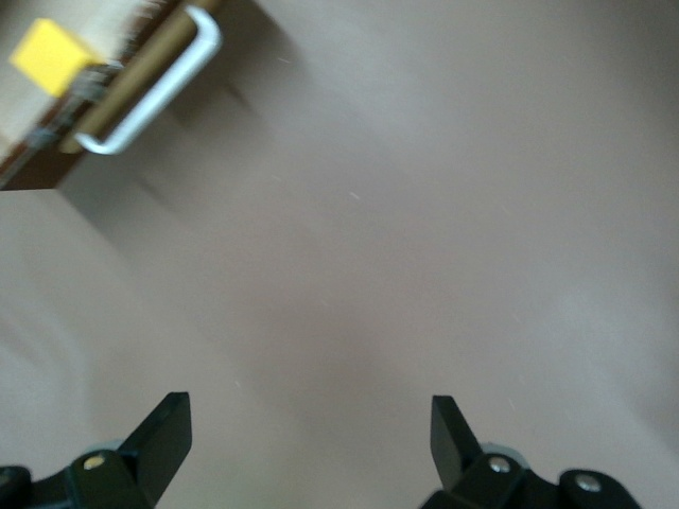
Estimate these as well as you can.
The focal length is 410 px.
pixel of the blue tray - Not in frame
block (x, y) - (x=47, y=53)
